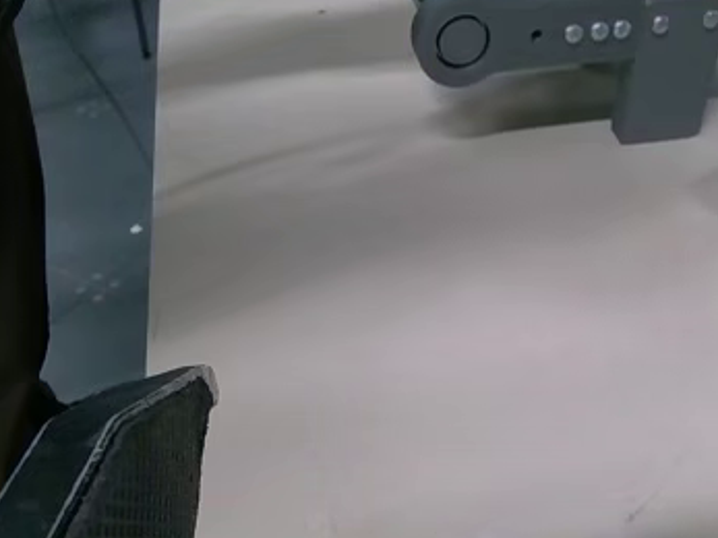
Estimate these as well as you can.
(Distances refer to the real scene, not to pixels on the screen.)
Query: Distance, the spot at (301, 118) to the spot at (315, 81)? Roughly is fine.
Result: approximately 4 centimeters
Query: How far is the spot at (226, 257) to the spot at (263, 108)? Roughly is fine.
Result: approximately 12 centimeters
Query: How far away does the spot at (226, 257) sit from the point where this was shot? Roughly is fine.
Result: approximately 33 centimeters
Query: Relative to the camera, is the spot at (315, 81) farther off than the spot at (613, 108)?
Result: yes
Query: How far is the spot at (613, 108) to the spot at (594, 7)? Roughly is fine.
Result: approximately 6 centimeters
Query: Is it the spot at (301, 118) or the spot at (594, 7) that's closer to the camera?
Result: the spot at (594, 7)
